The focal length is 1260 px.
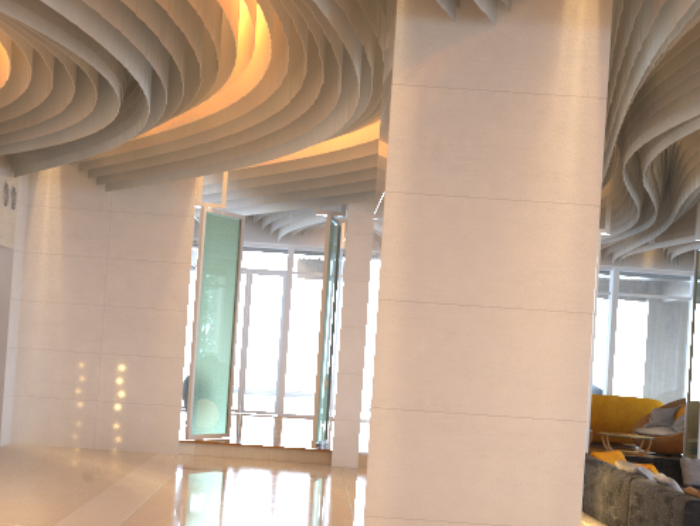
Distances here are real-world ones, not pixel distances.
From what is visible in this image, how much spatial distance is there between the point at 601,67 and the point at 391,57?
1.23 metres

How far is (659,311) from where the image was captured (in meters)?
24.7

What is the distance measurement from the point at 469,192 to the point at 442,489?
1.72 m

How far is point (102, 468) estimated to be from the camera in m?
14.5

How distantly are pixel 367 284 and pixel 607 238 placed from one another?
4.79 metres

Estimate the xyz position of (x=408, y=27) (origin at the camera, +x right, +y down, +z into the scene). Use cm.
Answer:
(34, -136, 737)

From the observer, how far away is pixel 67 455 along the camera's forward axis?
51.5 ft

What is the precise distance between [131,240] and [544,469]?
10800 mm

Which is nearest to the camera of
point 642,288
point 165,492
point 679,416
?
point 165,492

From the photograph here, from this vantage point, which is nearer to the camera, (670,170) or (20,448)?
(670,170)

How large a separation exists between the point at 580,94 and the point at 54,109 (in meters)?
6.52

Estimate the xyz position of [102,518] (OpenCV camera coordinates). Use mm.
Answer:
(-2112, 2178, 10597)

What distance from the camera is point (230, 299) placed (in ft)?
58.5

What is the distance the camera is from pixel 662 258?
79.5 ft

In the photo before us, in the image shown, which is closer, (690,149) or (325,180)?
(690,149)

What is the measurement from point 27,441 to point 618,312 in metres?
12.5

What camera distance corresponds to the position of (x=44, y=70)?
12.1 meters

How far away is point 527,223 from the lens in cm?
732

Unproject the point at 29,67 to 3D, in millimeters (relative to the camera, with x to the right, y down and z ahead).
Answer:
(-3009, -1830, 11798)

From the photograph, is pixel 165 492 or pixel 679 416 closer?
pixel 165 492

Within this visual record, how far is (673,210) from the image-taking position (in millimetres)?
16234

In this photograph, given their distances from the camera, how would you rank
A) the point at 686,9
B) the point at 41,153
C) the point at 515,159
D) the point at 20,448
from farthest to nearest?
the point at 20,448 → the point at 41,153 → the point at 515,159 → the point at 686,9

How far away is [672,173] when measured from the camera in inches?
606
